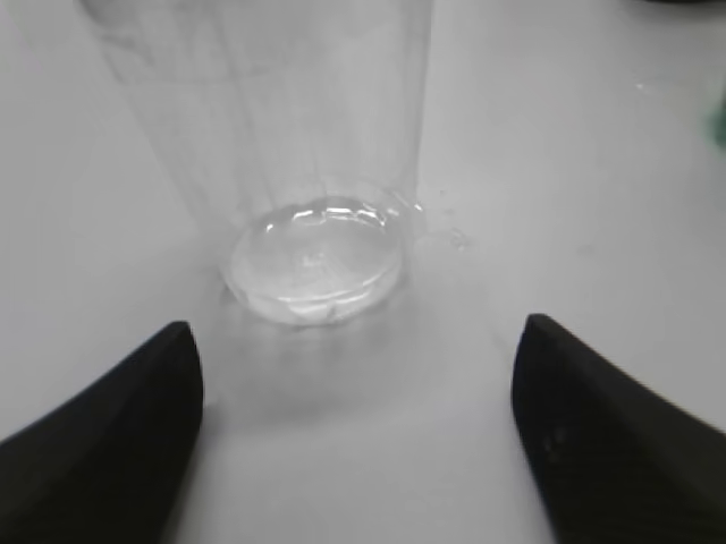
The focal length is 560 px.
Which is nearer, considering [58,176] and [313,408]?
[313,408]

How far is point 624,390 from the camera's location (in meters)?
0.089

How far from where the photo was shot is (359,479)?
11.1cm

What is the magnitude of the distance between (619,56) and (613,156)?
0.240 feet

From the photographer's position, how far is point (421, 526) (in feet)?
0.339

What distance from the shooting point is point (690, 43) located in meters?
0.224

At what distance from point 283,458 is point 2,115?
240mm

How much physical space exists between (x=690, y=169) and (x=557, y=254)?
54mm

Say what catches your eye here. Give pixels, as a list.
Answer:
- cup (314, 258)

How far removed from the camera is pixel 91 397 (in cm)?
8.8

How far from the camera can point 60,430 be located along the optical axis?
0.080 meters

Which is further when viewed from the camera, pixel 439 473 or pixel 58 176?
pixel 58 176

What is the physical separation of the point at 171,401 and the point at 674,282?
4.59 inches

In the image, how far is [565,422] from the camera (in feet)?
0.317

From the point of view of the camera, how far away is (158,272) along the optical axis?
16.7cm

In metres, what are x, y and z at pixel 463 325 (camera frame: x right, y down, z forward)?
(0.024, 0.018, 0.136)

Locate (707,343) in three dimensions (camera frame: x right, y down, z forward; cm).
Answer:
(7.5, 2.0, 12.3)

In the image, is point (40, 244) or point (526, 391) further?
point (40, 244)
